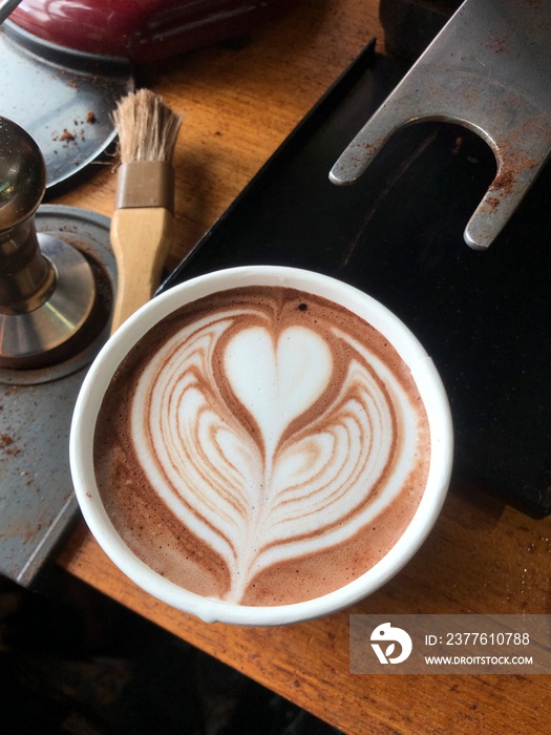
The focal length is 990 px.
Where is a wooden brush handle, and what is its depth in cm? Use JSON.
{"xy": [139, 256], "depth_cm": 32.5}
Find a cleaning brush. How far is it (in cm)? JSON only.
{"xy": [142, 198], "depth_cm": 33.0}
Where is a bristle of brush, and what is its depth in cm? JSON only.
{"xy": [145, 127], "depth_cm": 33.5}
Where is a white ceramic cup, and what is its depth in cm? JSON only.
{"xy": [199, 291], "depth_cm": 28.6}
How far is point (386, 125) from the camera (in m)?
0.30
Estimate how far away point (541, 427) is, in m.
0.30
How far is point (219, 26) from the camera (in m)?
0.36
